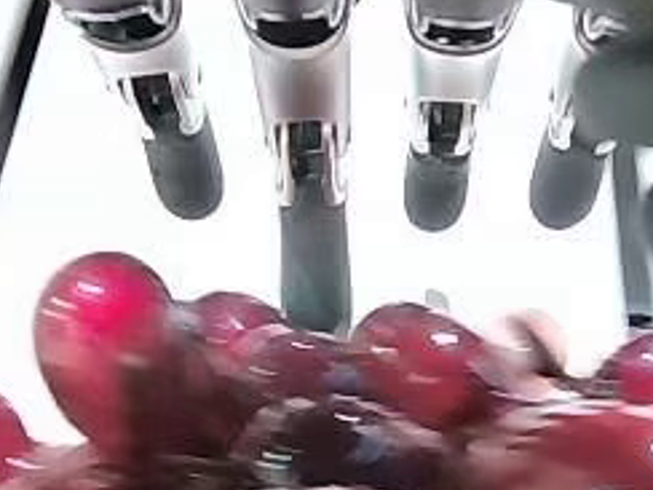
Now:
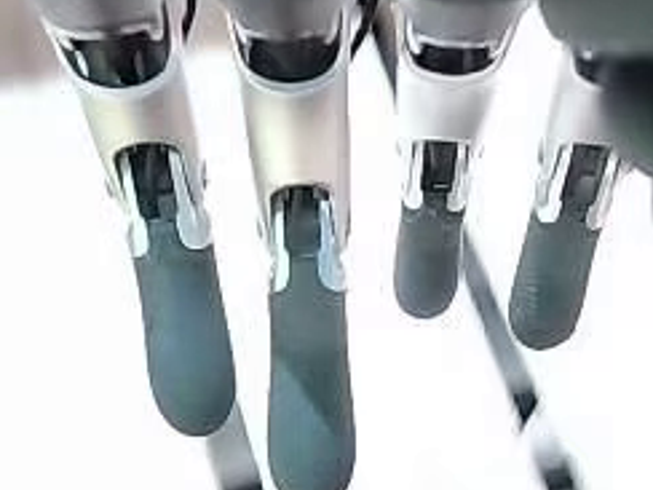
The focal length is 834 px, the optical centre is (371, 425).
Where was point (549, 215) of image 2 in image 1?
moved
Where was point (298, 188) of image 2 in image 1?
moved
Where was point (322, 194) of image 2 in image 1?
moved
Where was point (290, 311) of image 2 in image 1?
moved
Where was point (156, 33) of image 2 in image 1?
on the gripper
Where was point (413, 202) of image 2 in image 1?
moved
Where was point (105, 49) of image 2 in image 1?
on the gripper
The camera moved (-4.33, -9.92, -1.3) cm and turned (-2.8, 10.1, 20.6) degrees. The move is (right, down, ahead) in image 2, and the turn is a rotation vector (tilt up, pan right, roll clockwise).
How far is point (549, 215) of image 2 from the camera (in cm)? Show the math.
Same point in image 1: it moved, so can't triangulate
Depth by eye ~ 14.8 cm
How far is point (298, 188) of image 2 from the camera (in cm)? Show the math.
Same point in image 1: it moved, so can't triangulate
Depth by eye ~ 12.9 cm
